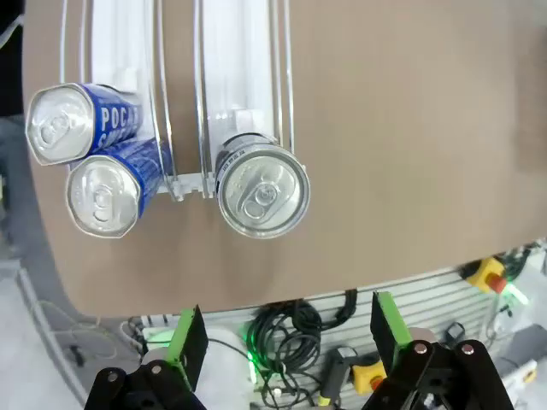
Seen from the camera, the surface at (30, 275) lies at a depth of 115.8cm.
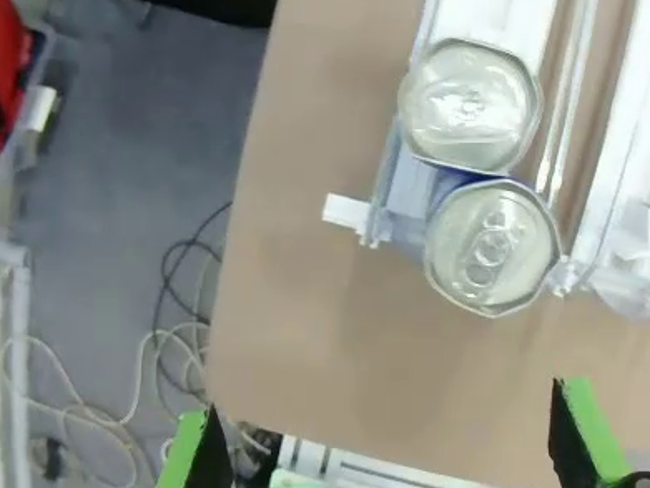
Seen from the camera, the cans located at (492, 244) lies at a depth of 21.6cm.
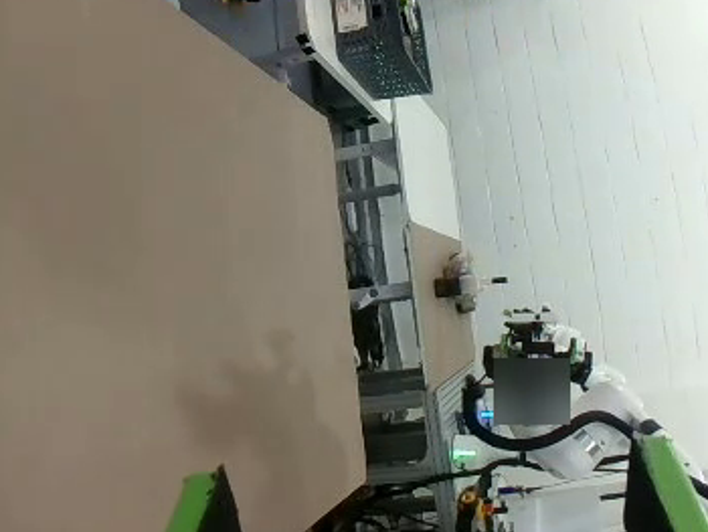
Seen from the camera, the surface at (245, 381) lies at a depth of 79.2cm.
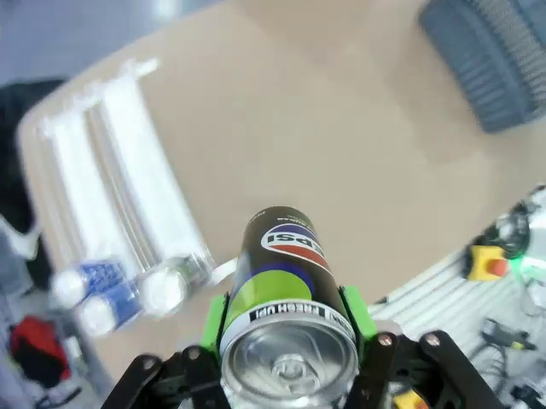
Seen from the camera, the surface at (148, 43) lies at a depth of 45.4cm.
